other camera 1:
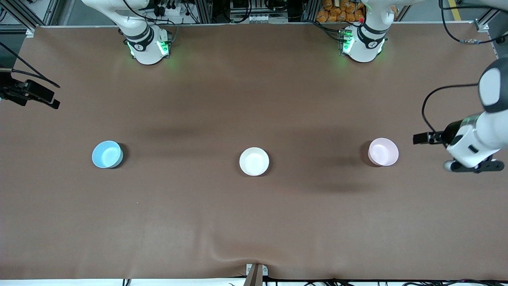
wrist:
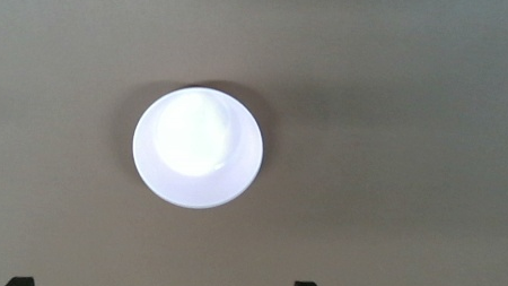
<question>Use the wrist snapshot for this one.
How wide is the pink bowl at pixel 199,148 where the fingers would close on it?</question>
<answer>0.120 m</answer>
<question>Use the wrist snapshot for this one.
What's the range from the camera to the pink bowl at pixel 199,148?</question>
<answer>0.439 m</answer>
